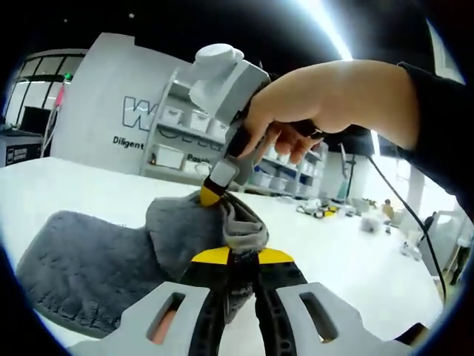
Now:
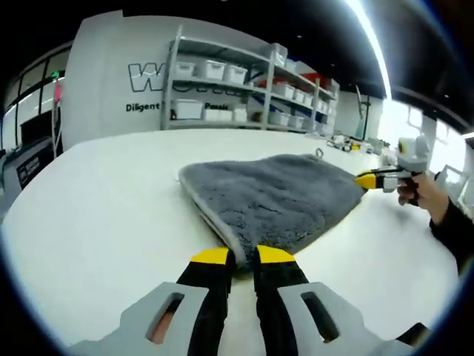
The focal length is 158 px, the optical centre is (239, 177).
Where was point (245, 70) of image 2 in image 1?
[228, 127]
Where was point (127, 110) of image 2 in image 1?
[114, 142]
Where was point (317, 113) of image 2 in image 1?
[301, 175]
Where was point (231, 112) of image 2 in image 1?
[211, 167]
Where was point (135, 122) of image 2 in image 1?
[118, 157]
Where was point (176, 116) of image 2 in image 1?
[156, 161]
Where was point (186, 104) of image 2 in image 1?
[167, 151]
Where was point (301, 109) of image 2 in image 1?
[286, 170]
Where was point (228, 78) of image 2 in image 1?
[212, 132]
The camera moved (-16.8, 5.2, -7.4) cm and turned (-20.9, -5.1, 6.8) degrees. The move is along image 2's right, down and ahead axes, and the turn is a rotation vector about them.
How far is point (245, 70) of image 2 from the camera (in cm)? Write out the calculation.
Same point in image 1: (228, 127)
Lens distortion: too large to triangulate
Depth ≈ 185.8 cm
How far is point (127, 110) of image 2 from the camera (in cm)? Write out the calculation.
Same point in image 1: (114, 142)
Lens distortion: too large to triangulate
Depth ≈ 170.5 cm
